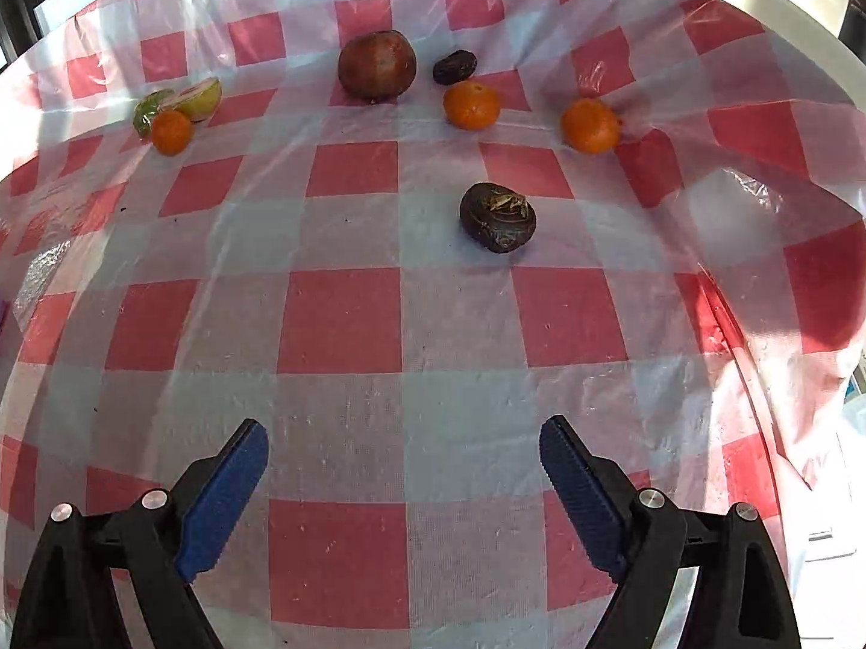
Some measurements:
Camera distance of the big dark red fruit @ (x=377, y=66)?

Around 23.1 cm.

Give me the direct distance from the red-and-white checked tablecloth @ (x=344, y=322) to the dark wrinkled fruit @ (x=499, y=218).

Around 9.2 cm.

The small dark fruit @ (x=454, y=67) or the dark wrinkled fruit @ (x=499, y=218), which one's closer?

The dark wrinkled fruit.

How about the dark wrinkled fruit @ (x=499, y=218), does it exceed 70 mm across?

No.

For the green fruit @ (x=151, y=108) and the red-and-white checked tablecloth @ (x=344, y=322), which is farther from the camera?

The green fruit.

